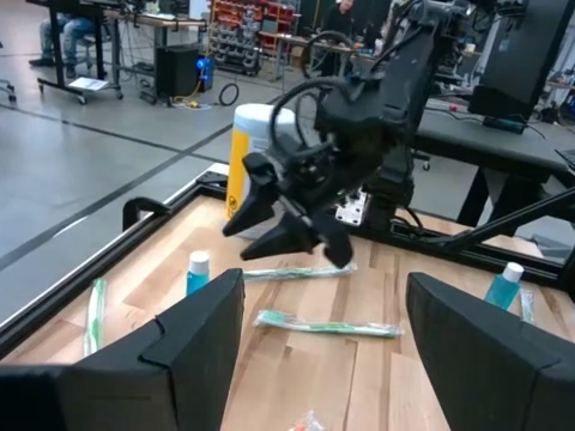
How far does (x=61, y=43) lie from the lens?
4.073m

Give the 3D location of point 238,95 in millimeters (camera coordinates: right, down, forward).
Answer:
(-625, -1551, 5027)

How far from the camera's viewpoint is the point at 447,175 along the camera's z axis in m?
3.617

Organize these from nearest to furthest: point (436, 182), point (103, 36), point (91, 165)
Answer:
point (91, 165) → point (436, 182) → point (103, 36)

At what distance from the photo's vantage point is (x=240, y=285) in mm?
101

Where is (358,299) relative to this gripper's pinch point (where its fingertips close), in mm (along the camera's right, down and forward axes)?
(96, 107, 472)

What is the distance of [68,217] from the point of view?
2.200m

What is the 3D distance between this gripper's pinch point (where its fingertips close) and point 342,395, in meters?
0.370

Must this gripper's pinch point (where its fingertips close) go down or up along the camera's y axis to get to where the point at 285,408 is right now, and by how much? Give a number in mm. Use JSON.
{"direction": "down", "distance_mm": 183}

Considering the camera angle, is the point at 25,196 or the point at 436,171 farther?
the point at 436,171

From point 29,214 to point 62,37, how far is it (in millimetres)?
2837

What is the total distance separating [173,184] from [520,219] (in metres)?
2.431

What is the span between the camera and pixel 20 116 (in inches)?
134.05

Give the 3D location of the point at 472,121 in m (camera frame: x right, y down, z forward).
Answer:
(0.582, -0.295, 1.213)

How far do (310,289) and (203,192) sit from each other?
338 mm

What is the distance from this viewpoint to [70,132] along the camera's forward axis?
330.8 centimetres

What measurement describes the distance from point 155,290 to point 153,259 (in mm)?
72

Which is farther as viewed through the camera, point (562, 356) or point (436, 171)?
point (436, 171)

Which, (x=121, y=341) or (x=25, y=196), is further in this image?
(x=25, y=196)

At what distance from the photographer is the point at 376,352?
0.494 meters

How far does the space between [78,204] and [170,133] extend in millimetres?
1520

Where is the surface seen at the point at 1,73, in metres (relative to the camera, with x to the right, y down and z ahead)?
(-3.141, -1.560, 4.265)

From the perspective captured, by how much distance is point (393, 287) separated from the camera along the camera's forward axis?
2.035ft

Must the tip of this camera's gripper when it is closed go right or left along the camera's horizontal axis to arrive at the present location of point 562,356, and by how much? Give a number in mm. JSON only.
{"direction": "right", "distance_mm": 33}

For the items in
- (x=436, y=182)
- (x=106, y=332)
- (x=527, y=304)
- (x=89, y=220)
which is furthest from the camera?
(x=436, y=182)

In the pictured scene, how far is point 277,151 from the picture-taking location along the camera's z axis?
1.363ft
